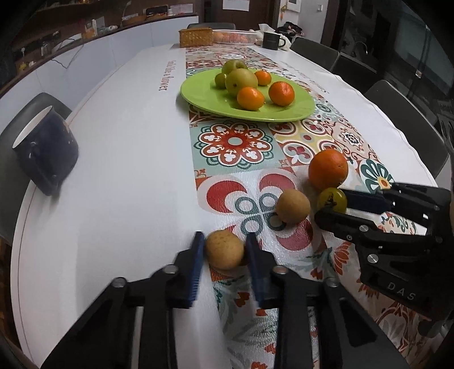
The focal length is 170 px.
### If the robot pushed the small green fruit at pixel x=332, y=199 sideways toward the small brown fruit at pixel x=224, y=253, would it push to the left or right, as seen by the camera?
Left.

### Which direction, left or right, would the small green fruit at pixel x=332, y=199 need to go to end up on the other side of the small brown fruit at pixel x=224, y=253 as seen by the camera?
Left.

